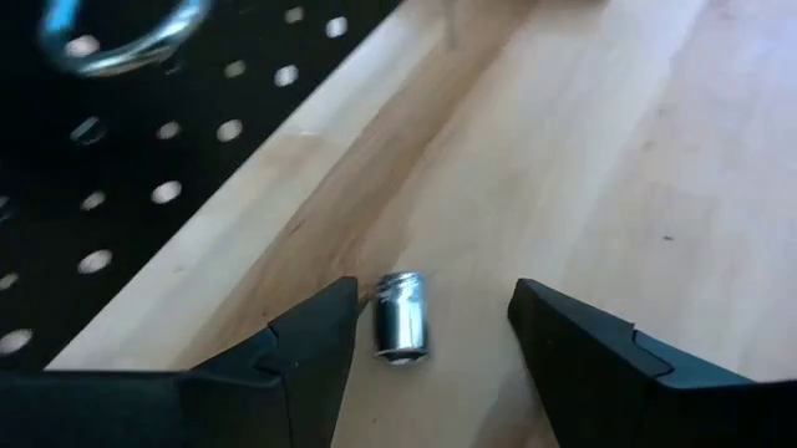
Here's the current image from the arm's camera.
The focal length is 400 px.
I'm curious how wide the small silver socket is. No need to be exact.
13 mm
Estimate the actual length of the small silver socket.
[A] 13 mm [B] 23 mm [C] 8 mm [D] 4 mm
B
